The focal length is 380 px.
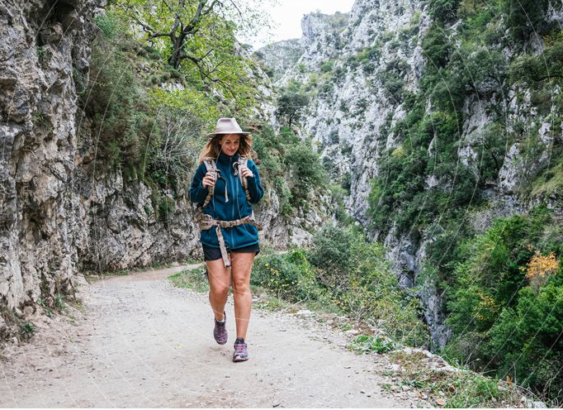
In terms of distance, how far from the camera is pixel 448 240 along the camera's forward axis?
2617 centimetres

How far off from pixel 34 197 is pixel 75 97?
8.03 feet

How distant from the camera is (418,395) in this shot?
8.97 feet

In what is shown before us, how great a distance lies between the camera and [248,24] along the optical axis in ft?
54.1

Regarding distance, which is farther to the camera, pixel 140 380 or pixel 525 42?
pixel 525 42

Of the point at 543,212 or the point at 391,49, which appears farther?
the point at 391,49

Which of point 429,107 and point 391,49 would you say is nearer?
point 429,107

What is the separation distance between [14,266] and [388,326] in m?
5.04

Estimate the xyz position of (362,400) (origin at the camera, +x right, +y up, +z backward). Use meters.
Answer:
(0.57, -1.37, -2.62)

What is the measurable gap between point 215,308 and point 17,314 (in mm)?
2111

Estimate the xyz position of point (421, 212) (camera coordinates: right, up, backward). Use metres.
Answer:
(9.96, -0.51, -26.63)

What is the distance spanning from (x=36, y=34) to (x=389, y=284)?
13322 millimetres

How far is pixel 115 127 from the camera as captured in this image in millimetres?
10252

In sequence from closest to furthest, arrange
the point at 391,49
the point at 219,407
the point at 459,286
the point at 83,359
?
1. the point at 219,407
2. the point at 83,359
3. the point at 459,286
4. the point at 391,49

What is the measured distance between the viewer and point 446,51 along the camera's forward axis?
2850 centimetres

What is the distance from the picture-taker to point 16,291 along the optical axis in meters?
3.89

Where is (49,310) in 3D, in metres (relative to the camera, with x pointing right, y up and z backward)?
(-2.85, -1.29, -4.68)

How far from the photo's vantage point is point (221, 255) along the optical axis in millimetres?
3308

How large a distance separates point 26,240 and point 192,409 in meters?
3.62

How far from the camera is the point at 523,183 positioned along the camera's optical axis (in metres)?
20.4

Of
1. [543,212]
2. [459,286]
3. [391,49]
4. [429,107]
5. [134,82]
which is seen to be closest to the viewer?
[134,82]

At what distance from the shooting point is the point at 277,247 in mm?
24251

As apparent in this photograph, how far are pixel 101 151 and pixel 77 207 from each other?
112 inches
